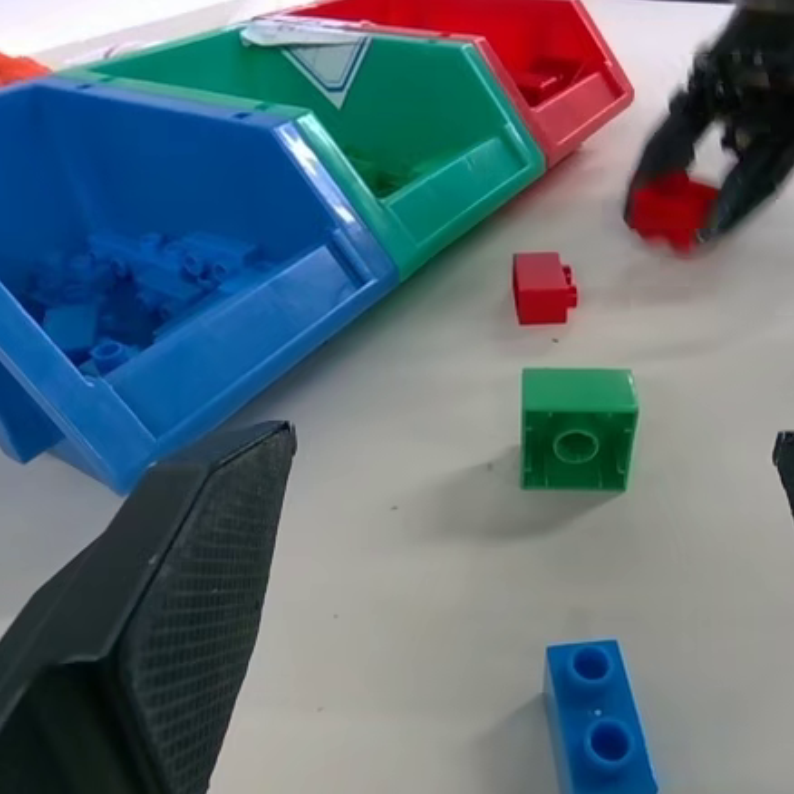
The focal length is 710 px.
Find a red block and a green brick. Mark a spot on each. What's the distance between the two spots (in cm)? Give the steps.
Red block: at (544, 283), depth ≈ 28.3 cm
Green brick: at (580, 412), depth ≈ 19.8 cm
Offset in the image plane ≈ 5.0 cm
Depth offset = 28.3 - 19.8 = 8.5 cm
Total distance = sqrt(offset in the image plane^2 + depth offset^2) = sqrt(5.0^2 + 8.5^2) = 9.9 cm
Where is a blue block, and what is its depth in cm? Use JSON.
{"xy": [608, 787], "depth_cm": 12.9}
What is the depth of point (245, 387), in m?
0.21
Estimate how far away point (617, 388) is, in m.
0.20
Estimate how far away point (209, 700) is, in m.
0.07
